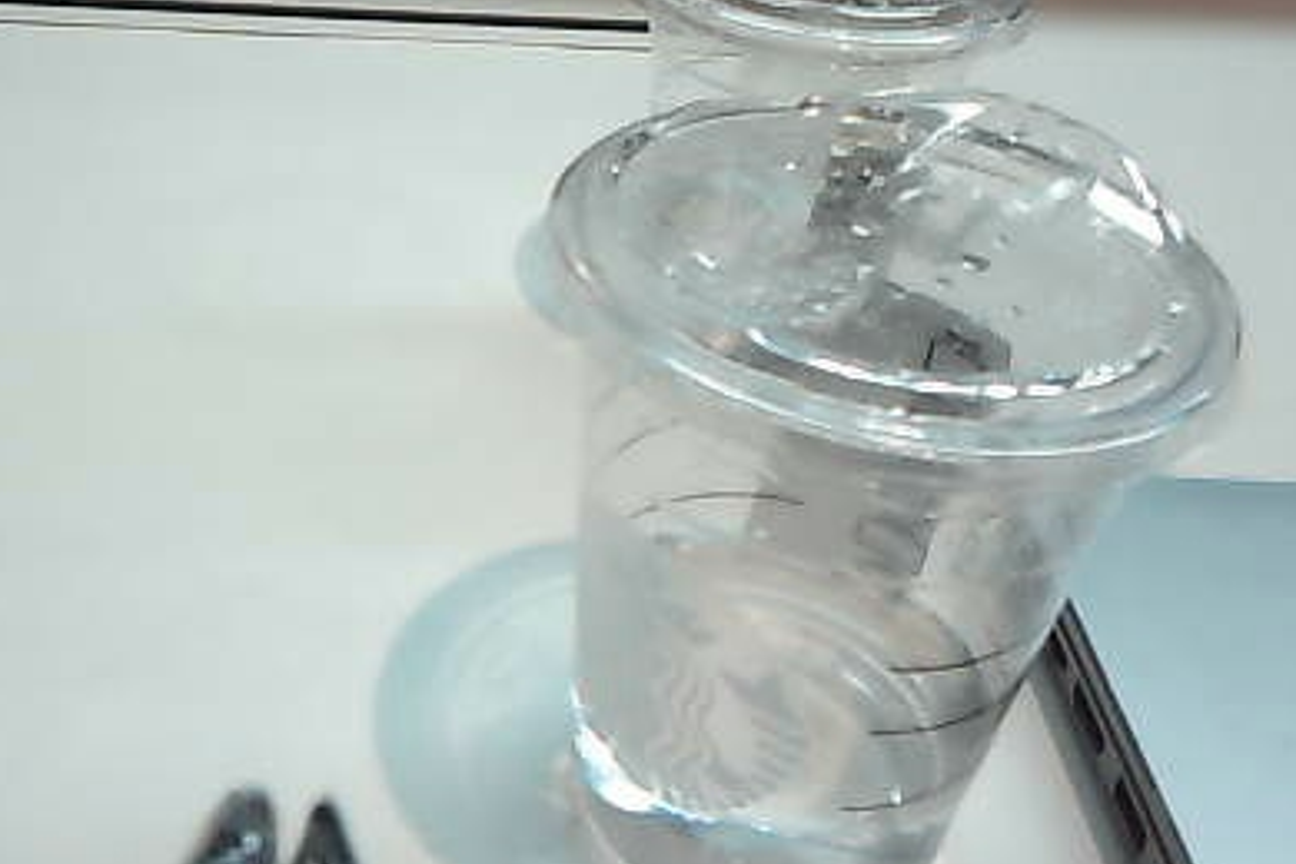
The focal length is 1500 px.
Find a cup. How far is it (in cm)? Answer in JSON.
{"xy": [888, 333], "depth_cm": 19.7}
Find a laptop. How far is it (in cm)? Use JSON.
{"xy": [1257, 652], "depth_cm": 29.5}
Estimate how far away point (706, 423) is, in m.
0.20
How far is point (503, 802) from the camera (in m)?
0.28
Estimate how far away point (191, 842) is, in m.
0.27
